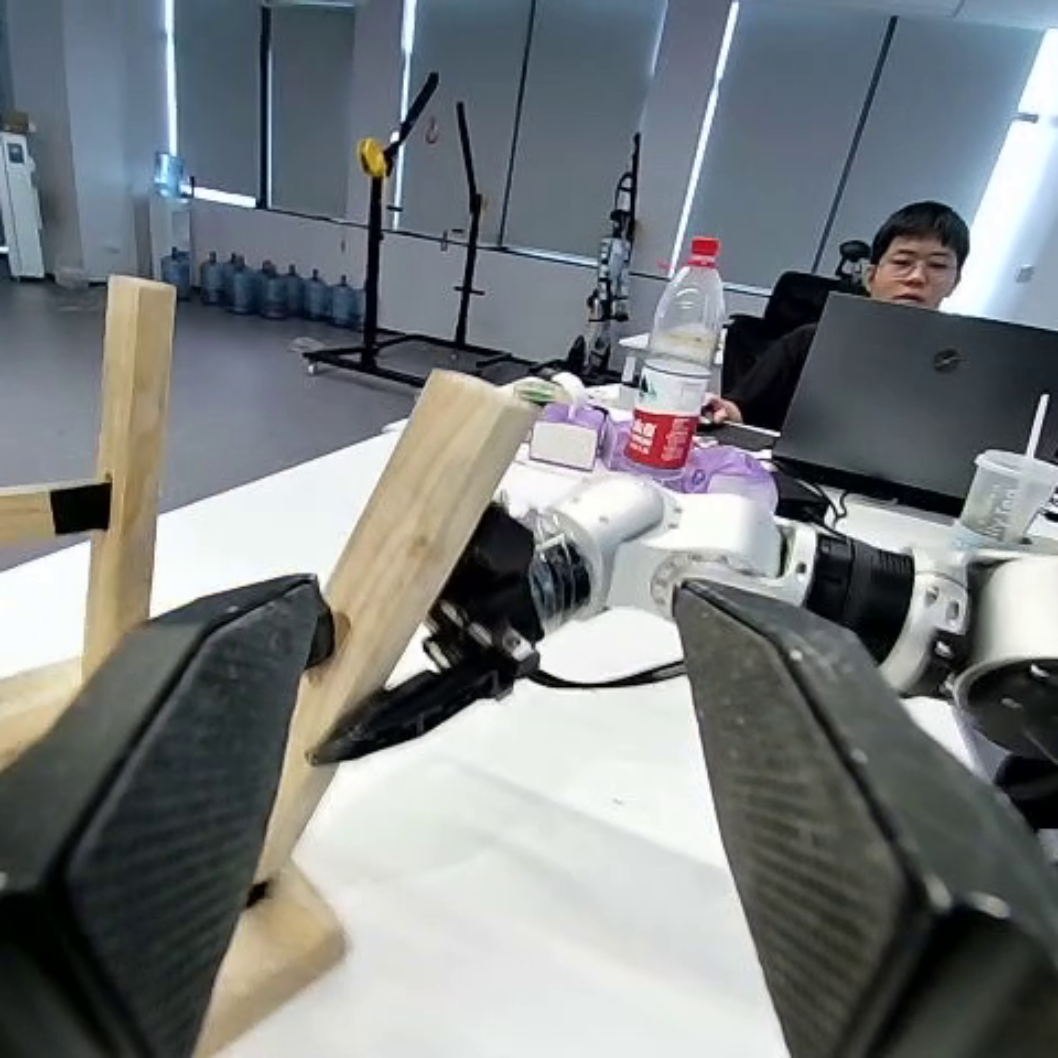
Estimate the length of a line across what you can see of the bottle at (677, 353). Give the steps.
True span ≈ 7.9 cm
Edges: (650, 347), (712, 361)
Span in pixels = sqrt((712 - 650)^2 + (361 - 347)^2) = 64 px
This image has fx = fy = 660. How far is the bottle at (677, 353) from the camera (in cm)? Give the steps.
Depth = focal length * true span / span in pixels = 660 * 7.9 / 64 = 81.5 cm
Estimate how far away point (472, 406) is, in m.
0.208
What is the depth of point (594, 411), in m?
0.965
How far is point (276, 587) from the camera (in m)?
0.091
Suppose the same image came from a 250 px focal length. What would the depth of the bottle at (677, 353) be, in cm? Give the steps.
Depth = focal length * true span / span in pixels = 250 * 7.9 / 64 = 30.9 cm
